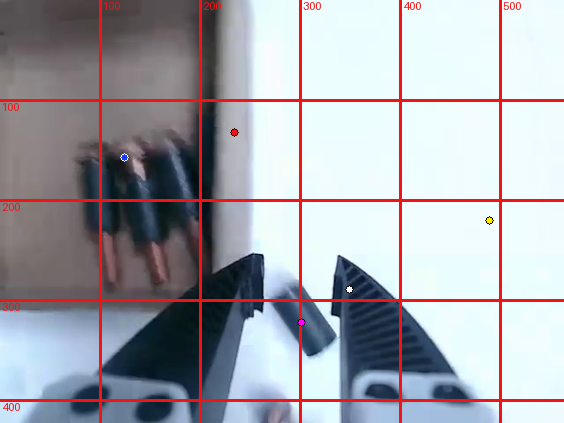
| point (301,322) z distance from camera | 19cm |
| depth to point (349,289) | 12cm |
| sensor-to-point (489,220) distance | 20cm |
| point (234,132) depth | 18cm |
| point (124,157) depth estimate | 20cm |
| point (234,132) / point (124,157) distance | 6cm |
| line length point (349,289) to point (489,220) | 11cm |
